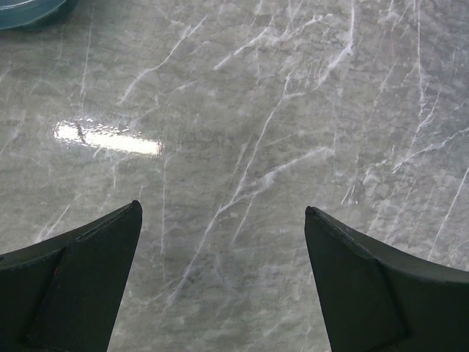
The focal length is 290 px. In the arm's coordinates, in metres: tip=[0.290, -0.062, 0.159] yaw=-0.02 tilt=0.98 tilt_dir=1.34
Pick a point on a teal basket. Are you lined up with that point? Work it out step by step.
Teal basket: pixel (29, 12)
Spot straight below the gripper: (183, 203)
Error right in the image ≈ -0.117 m
Error up in the image ≈ 0.129 m
Image right, in the arm's axes = (cos(yaw), sin(yaw)) = (cos(-0.02), sin(-0.02)) = (1.000, -0.020)
Image up, in the arm's axes = (-sin(yaw), cos(yaw)) = (0.020, 1.000)
Move = error right · image right + error up · image up = -0.117 · (1.000, -0.020) + 0.129 · (0.020, 1.000) = (-0.114, 0.131) m
New position = tip + move = (0.290, -0.062) + (-0.114, 0.131) = (0.176, 0.069) m
Distance to move = √((-0.114)² + 0.131²) = 0.174 m
Lined up (within 0.02 m)? 0.174 ≥ 0.02, so no
